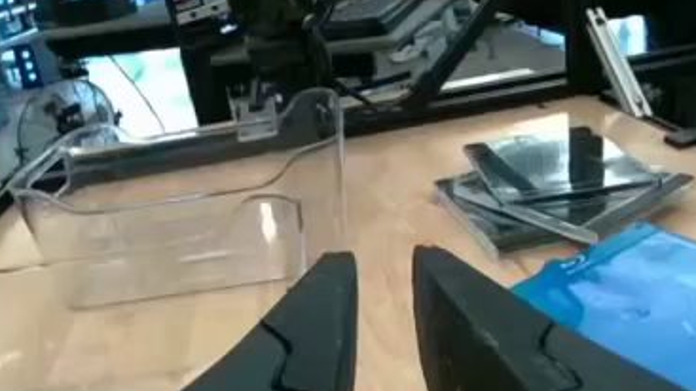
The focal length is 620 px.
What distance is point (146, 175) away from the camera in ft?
2.38

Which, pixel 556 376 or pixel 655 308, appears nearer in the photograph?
pixel 556 376

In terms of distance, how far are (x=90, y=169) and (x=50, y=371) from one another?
355 millimetres

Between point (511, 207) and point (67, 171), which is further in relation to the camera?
point (67, 171)

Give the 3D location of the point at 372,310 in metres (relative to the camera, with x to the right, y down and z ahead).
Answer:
(0.016, 0.076, 0.421)

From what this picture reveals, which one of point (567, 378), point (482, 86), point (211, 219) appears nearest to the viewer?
point (567, 378)

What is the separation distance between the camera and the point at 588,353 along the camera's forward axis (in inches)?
2.72

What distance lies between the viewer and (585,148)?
1.873ft

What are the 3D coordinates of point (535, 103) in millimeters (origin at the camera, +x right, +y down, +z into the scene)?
(232, -115, 765)

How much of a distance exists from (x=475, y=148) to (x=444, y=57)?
17.2 centimetres

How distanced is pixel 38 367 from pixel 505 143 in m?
0.45

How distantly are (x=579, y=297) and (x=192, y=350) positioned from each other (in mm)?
240

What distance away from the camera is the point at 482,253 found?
0.47 m

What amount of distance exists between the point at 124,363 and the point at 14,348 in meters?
0.10

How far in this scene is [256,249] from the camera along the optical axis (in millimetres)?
468

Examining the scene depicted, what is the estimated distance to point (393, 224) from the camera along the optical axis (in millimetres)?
528

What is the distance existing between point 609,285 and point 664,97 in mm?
546

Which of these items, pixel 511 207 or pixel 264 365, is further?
pixel 511 207

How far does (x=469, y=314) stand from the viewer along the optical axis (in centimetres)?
8.0

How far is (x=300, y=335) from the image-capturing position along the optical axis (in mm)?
73

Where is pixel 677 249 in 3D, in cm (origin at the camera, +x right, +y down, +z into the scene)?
(19.1, 3.1, 36.5)

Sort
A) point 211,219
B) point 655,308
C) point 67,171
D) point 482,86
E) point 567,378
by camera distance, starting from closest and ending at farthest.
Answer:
point 567,378, point 655,308, point 211,219, point 67,171, point 482,86

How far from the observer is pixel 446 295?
8.7 centimetres
